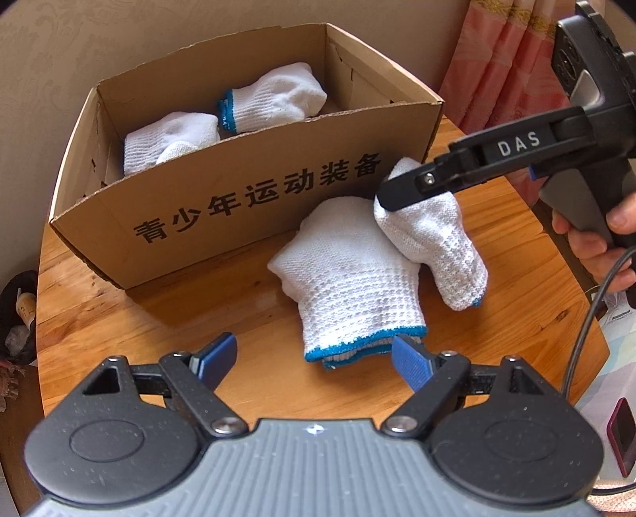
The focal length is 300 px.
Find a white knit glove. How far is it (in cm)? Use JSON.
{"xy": [352, 286], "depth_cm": 18.6}
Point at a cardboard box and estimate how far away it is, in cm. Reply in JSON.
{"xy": [250, 187], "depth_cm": 19.5}
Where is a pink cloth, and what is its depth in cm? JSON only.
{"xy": [500, 78], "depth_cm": 57.1}
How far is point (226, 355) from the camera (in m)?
0.123
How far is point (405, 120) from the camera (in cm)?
19.0
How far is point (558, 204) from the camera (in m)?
0.122
